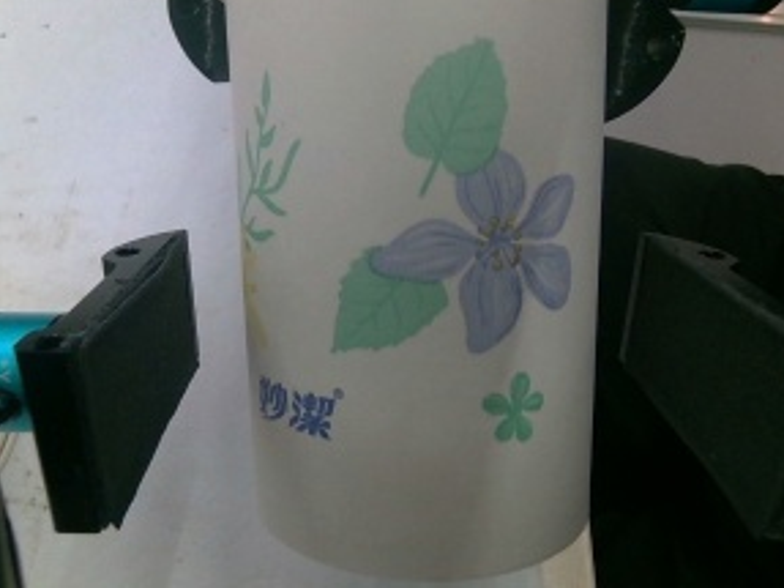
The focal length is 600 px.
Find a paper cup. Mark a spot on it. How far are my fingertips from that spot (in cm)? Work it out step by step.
Where the fingertips would meet: at (408, 298), depth ≈ 11.4 cm
Paper cup: at (419, 39), depth ≈ 7.2 cm
Ahead = object depth − fingertip depth = 7.2 − 11.4 = -4.2 cm
Right of the fingertips ≈ -0.2 cm
Down from the fingertips ≈ -3.4 cm
Distance = √(ahead² + right² + down²) = √((-4.2)² + (-0.2)² + (-3.4)²) = 5.4 cm
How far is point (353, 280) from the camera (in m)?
0.077
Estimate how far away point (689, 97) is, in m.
0.935
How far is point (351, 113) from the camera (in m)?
0.074
